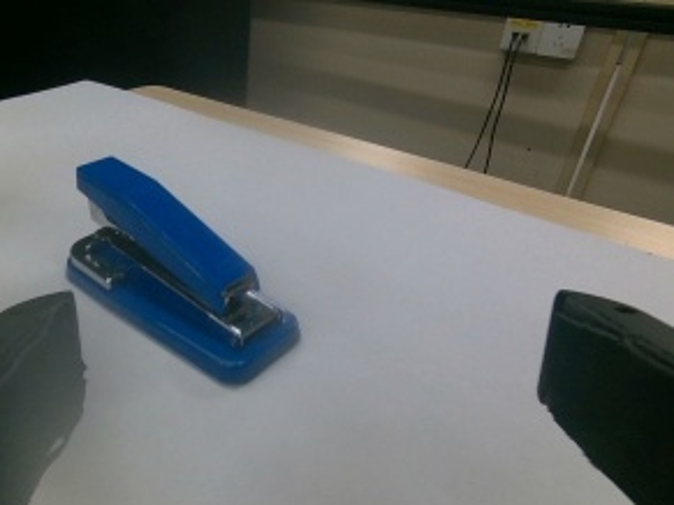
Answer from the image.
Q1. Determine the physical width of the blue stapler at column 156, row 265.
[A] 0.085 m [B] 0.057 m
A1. B

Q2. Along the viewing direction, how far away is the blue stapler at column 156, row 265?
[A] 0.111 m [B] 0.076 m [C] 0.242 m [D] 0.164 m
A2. C

